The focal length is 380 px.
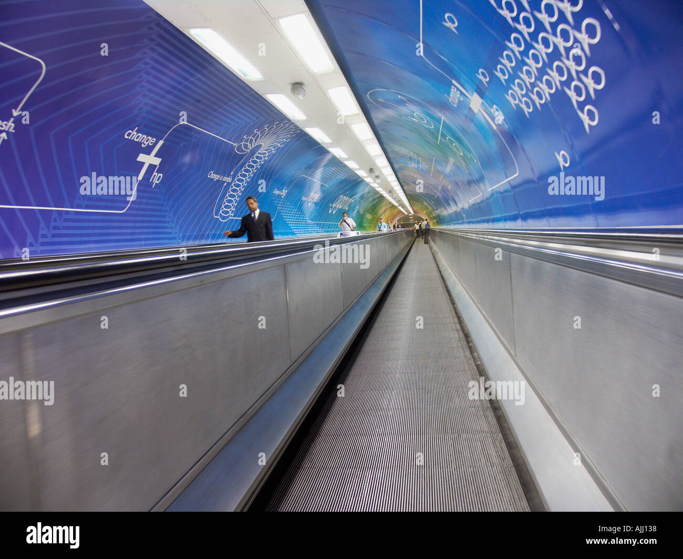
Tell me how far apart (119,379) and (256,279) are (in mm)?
1453

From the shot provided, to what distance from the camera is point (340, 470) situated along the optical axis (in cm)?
240

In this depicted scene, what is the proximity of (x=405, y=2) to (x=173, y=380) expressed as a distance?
17.9 feet

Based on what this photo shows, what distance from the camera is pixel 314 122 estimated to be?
1079 cm

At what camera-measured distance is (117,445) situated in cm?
149

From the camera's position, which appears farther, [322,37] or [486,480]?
[322,37]

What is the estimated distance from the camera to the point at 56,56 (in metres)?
5.73

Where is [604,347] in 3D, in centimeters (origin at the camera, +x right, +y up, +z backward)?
(114, -30, -166)

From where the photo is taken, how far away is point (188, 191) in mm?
10344

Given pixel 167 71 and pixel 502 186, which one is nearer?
pixel 167 71

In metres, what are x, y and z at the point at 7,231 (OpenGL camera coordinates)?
(-5.16, 0.74, -5.89)

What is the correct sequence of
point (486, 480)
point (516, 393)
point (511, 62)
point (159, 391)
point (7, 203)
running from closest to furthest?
1. point (159, 391)
2. point (486, 480)
3. point (516, 393)
4. point (511, 62)
5. point (7, 203)

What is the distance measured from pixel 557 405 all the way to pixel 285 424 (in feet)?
5.68

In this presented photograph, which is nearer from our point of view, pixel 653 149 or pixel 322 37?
pixel 653 149

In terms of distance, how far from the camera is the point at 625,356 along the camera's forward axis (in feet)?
4.86

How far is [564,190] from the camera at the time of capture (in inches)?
201

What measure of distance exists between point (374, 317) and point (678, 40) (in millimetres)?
4832

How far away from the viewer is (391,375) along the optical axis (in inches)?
155

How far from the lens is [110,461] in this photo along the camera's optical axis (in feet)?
4.77

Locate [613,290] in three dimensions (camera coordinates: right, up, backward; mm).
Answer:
(1132, -46, -1590)

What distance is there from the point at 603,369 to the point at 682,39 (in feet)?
8.08

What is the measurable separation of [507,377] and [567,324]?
1.32 meters

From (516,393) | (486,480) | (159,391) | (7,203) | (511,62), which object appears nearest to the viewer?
(159,391)
